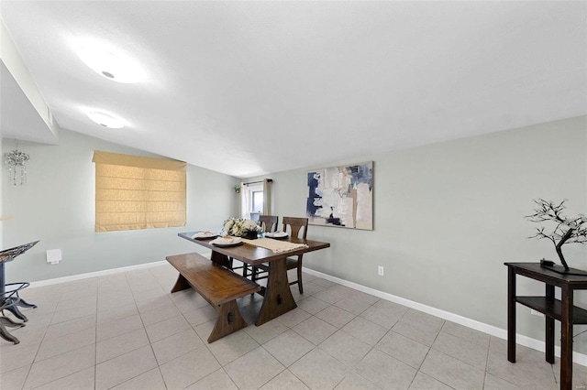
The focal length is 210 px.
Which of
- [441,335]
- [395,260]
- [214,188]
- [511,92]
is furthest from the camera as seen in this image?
[214,188]

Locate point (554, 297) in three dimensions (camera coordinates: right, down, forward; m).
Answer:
(1.97, 0.77, 1.56)

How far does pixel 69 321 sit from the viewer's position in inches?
86.0

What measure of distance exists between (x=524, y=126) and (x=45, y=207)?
6008mm

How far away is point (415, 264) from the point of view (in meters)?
2.37

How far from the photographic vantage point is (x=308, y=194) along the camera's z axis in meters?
3.57

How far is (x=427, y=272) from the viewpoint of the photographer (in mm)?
2285

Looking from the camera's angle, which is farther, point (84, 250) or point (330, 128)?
point (84, 250)

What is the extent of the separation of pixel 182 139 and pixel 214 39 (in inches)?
87.2

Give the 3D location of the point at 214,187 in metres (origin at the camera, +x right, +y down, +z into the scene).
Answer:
(-1.89, -0.19, 4.95)

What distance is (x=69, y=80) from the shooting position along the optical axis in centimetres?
204

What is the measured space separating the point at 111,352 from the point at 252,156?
281 cm

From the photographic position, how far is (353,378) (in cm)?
145

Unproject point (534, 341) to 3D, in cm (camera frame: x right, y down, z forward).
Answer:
(200, 121, 172)

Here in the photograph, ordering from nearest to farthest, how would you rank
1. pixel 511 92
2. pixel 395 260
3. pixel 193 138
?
pixel 511 92
pixel 395 260
pixel 193 138

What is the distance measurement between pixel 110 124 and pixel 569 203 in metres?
4.88

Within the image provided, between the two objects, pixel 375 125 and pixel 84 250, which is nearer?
pixel 375 125

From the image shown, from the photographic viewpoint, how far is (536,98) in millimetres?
1477

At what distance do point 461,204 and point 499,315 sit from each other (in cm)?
102

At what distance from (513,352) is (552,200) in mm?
1220

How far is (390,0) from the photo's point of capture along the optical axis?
101 centimetres

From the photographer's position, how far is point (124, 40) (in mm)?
1461

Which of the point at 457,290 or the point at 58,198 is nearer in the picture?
the point at 457,290
